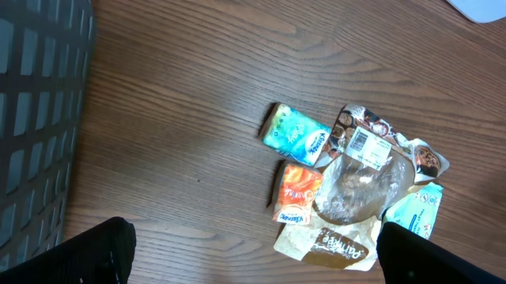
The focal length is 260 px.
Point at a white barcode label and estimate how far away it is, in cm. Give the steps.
Position in the image: (368, 149)
Edges: (351, 139), (386, 158)
Span in the image = sqrt((386 - 351)^2 + (158 - 139)^2) = 40 px
Actual span: about 5.1 cm
Distance = focal length * actual span / span in the image = 260 * 5.1 / 40 = 33.1 cm
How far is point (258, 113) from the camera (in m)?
0.322
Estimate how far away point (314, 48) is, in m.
0.321
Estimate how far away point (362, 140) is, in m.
0.329
